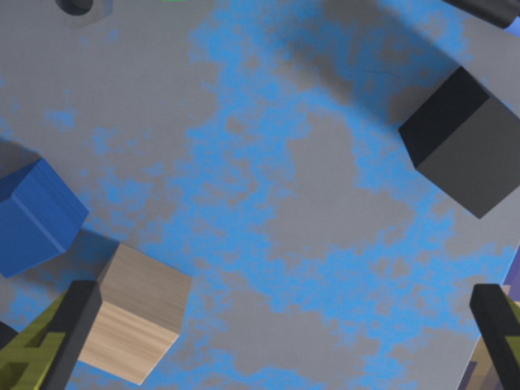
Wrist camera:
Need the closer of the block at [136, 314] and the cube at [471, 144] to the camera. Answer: Closer: the cube
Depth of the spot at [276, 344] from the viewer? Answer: Somewhere near 348 mm.
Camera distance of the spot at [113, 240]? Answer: Its depth is about 309 mm.
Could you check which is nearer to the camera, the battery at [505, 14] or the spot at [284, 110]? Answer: That's the battery at [505, 14].
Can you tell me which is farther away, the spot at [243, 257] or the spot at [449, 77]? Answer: The spot at [243, 257] is the more distant one.
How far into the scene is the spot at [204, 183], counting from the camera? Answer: Its depth is about 287 mm.
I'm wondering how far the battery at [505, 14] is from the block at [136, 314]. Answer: Somewhere around 224 mm.
